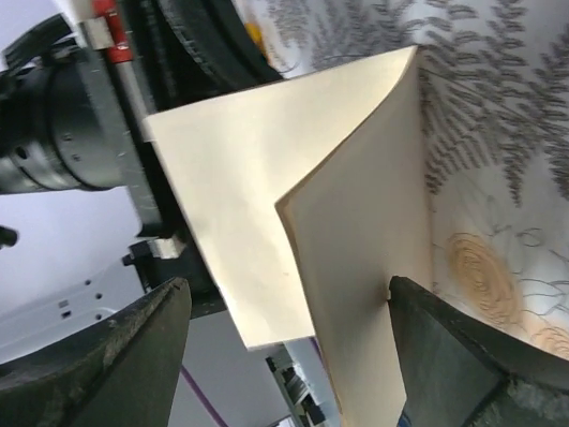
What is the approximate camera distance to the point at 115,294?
409 millimetres

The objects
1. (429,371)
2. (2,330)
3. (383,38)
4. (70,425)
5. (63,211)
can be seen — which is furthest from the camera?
(63,211)

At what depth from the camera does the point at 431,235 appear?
0.640 feet

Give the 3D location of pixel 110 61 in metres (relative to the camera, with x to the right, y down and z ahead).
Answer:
(-0.058, -0.050, 0.156)

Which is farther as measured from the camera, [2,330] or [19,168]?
[2,330]

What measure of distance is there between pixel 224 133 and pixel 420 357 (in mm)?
91

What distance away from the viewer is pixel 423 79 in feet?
0.52

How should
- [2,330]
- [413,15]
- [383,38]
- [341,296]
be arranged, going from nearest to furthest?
[341,296], [413,15], [383,38], [2,330]

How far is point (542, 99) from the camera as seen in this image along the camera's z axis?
4.51 inches

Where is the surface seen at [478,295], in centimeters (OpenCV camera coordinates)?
(7.6, 3.2, 17.8)

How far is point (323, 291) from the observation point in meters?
0.12

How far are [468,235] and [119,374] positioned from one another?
130mm

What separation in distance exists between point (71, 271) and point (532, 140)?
755mm

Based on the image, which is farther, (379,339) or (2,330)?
(2,330)

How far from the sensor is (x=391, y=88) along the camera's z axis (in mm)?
143

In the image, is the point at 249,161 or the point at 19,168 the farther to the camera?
the point at 19,168

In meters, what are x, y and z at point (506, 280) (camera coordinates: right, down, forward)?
(0.077, 0.023, 0.158)

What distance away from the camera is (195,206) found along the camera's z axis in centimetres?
16.9

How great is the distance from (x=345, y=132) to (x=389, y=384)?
0.292 feet

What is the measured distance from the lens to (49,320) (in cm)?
40.1

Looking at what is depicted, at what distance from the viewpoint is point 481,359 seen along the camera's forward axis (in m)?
0.08

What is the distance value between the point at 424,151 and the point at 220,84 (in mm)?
79

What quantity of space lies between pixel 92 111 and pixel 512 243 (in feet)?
0.51
